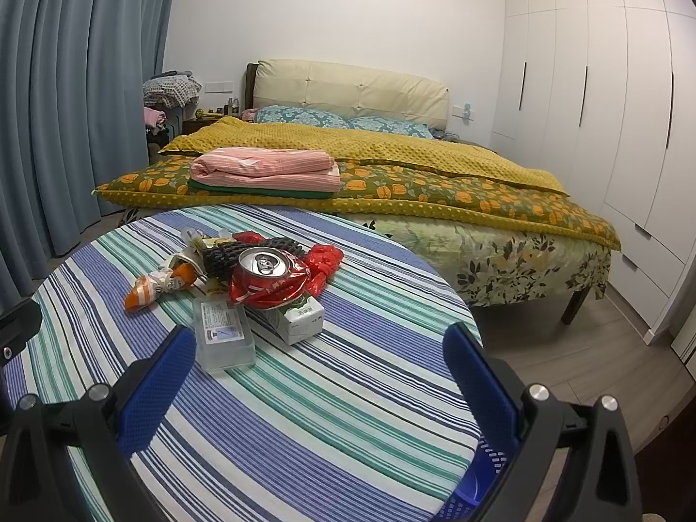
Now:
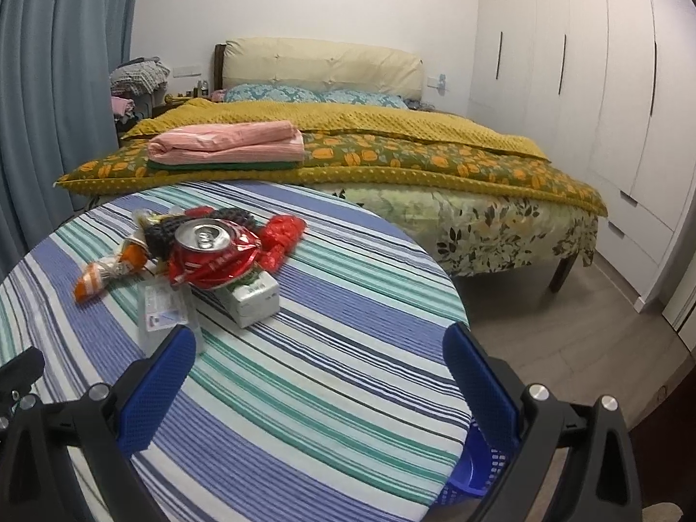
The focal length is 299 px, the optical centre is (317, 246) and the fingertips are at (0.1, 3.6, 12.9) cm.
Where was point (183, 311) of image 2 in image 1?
[239, 328]
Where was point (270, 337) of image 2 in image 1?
[314, 354]
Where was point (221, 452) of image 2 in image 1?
[271, 450]
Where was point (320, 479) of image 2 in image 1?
[355, 474]
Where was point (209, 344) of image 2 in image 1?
[259, 358]
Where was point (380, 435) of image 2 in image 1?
[405, 440]
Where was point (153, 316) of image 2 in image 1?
[211, 330]
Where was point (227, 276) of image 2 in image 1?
[281, 299]
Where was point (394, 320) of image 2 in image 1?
[420, 344]
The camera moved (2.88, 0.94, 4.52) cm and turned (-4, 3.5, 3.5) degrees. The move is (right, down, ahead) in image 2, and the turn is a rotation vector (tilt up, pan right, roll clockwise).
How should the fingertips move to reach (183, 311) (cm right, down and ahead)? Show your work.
Match in image 1: (239, 328)
Lens distortion: too large to triangulate
Depth ≈ 25.1 cm
Right of the camera ≈ -12.3 cm
Down from the camera ≈ 6.0 cm
Offset = (right, down, depth) - fingertips = (-12.3, 6.0, 25.1) - (0.1, 3.6, 12.9) = (-12.4, 2.4, 12.2) cm
Between the fingers? no
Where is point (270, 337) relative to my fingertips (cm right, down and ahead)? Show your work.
Match in image 1: (314, 354)
Lens distortion: too large to triangulate
Depth ≈ 27.8 cm
Right of the camera ≈ -4.5 cm
Down from the camera ≈ 8.8 cm
Offset = (right, down, depth) - fingertips = (-4.5, 8.8, 27.8) - (0.1, 3.6, 12.9) = (-4.6, 5.2, 14.9) cm
Between the fingers? no
